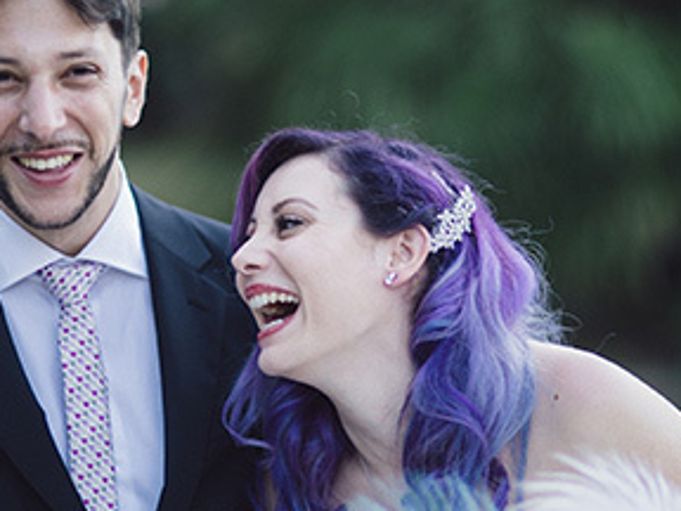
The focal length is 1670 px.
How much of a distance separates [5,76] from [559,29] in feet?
19.2

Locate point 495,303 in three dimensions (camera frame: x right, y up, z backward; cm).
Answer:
(25, -8, -272)

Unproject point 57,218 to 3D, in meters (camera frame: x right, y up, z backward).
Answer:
(-0.43, 0.06, -2.54)

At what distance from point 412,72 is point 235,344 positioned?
220 inches

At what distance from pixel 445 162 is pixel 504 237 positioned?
0.16 m

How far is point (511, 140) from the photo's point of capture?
8.04m

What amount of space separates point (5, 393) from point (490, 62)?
5.81 metres

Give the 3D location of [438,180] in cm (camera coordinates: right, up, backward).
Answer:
(16, 12, -274)

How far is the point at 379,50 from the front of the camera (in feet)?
27.0

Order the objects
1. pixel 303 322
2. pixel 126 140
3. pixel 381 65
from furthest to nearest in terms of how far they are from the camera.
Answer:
pixel 126 140 > pixel 381 65 > pixel 303 322

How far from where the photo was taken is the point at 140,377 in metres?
2.66

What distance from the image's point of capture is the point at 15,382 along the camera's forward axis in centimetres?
252

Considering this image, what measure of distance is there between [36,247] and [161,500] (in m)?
0.45

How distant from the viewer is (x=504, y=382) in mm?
2652

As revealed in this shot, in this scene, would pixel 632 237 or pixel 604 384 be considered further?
pixel 632 237

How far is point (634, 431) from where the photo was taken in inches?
103

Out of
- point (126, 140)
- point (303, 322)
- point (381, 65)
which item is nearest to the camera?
point (303, 322)

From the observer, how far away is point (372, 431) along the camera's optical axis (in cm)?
270

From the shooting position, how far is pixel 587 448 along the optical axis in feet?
8.60

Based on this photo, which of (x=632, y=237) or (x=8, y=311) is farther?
(x=632, y=237)

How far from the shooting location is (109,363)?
2.65m

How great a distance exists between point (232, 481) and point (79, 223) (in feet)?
1.56

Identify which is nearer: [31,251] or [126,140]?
[31,251]
